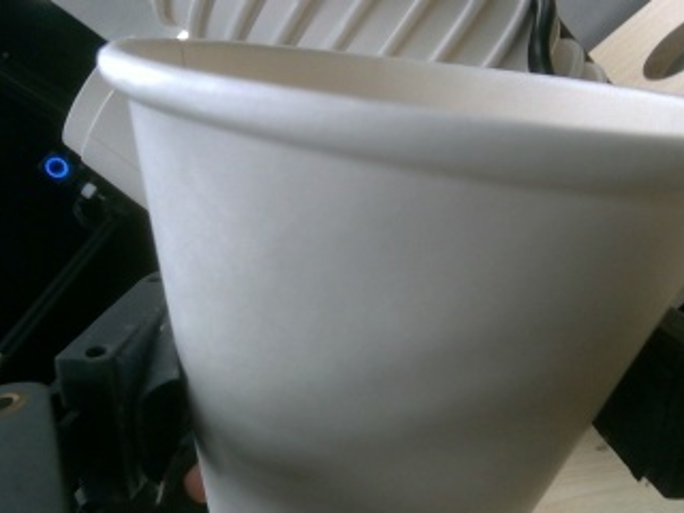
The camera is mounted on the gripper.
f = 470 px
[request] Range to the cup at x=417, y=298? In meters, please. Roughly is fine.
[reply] 0.05 meters
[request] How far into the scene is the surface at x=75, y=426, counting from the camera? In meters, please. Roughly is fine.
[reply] 0.06 meters
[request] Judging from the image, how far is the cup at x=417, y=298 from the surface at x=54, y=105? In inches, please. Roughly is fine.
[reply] 63 inches
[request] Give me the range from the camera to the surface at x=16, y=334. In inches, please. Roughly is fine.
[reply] 48 inches
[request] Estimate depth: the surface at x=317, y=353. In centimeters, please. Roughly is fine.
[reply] 5 centimeters
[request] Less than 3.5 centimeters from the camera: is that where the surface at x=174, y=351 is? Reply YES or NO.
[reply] NO
